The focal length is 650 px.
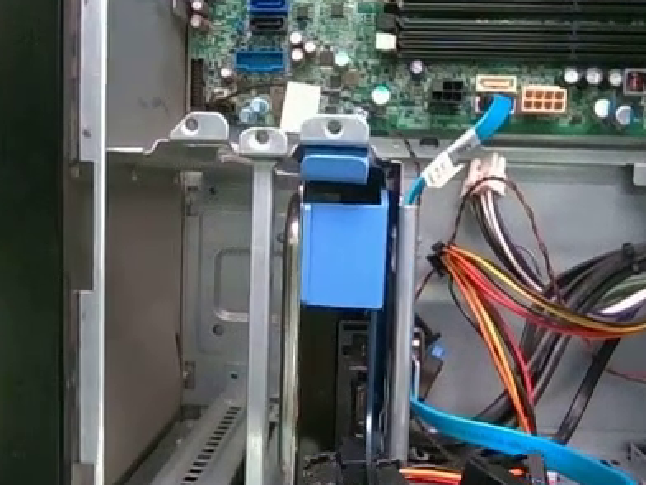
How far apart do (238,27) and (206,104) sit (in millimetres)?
38

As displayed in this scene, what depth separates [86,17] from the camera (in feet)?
0.51

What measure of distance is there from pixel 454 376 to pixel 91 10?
23.8cm

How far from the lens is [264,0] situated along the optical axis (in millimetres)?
298

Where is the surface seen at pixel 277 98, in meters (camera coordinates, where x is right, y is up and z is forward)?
(-0.021, 0.067, 0.303)

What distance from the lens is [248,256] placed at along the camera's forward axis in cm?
32.7

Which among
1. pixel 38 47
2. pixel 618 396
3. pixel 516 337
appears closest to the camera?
pixel 38 47

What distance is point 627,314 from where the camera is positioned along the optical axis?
0.27 m

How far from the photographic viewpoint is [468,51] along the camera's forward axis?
0.957ft

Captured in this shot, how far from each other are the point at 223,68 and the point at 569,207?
17.4cm

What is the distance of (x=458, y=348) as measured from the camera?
0.32 m

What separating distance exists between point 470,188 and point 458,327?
6.9cm

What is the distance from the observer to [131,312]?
0.809ft

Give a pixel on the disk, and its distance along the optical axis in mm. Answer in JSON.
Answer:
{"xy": [345, 258], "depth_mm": 166}

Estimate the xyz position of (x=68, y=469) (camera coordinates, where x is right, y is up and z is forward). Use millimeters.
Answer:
(-64, -57, 162)

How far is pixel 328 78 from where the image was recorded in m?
0.30

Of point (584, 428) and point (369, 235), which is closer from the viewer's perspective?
point (369, 235)

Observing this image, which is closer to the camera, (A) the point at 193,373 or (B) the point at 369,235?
(B) the point at 369,235
